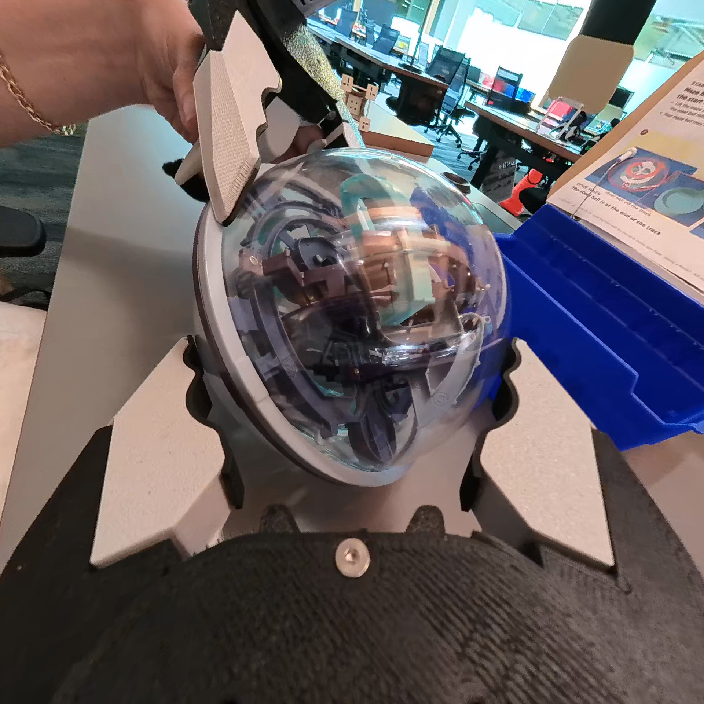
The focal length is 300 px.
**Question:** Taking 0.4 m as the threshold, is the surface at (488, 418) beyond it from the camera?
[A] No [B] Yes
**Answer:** A

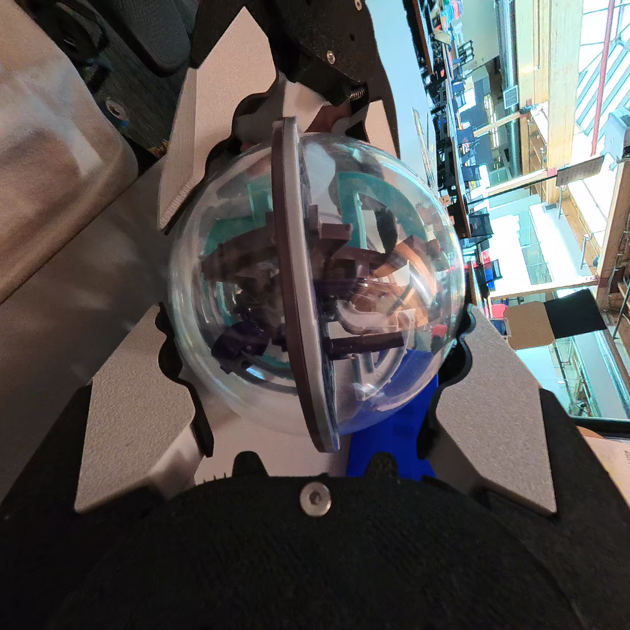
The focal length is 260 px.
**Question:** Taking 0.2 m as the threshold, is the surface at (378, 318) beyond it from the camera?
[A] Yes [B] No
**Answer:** B

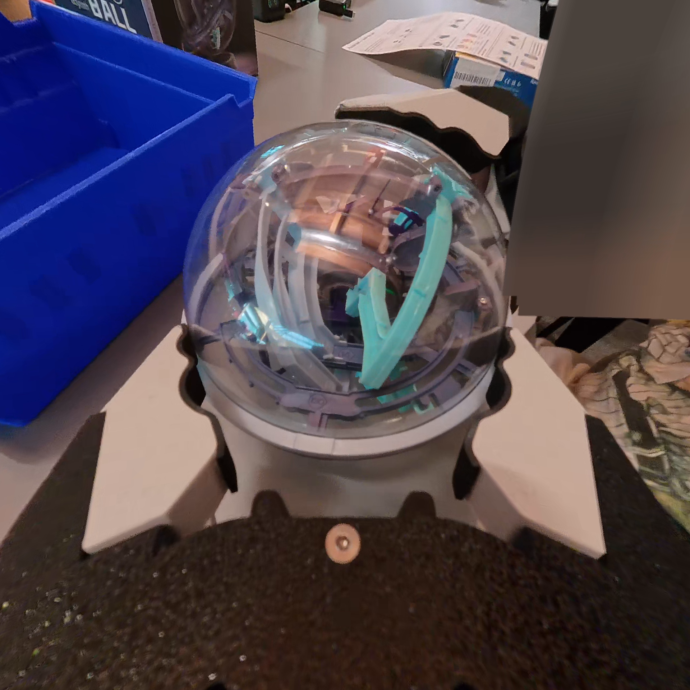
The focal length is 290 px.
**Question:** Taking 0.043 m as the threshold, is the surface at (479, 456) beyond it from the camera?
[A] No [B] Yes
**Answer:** B

